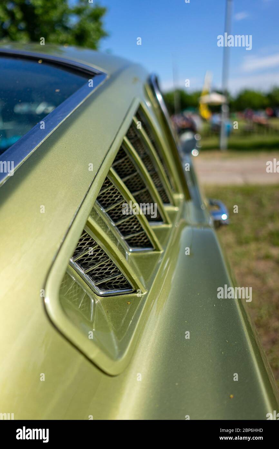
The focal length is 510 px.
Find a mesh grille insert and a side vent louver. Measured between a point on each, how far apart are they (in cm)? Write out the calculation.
Mesh grille insert: pixel (153, 141), depth: about 139.2 cm
Side vent louver: pixel (147, 161), depth: about 130.1 cm
Difference in the image plane: about 6.7 cm
Depth difference = 139.2 - 130.1 = 9.1 cm
Total distance = sqrt(difference in the image plane^2 + depth difference^2) = sqrt(6.7^2 + 9.1^2) = 11.3 cm
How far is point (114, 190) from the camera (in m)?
1.03
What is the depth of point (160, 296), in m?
0.94
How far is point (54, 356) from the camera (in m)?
0.76
